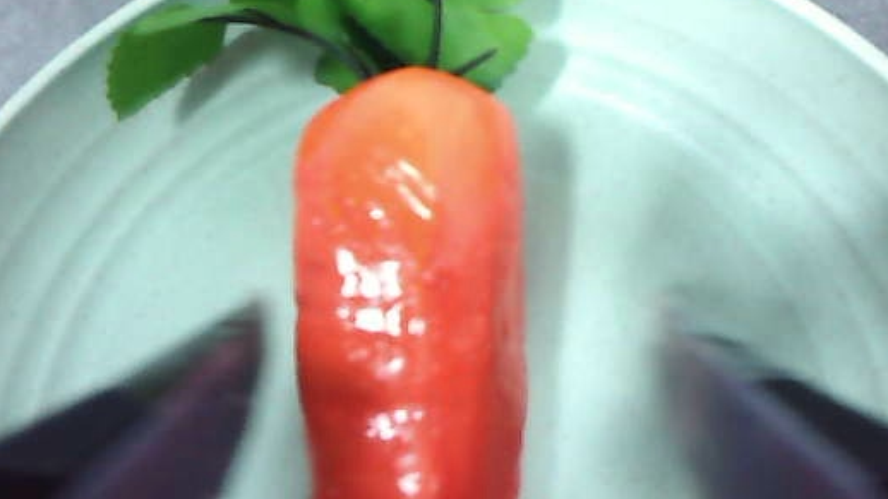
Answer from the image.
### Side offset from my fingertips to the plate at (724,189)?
Right 5.1 centimetres

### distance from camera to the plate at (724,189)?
About 15.0 centimetres

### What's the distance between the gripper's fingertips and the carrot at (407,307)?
About 2.5 centimetres

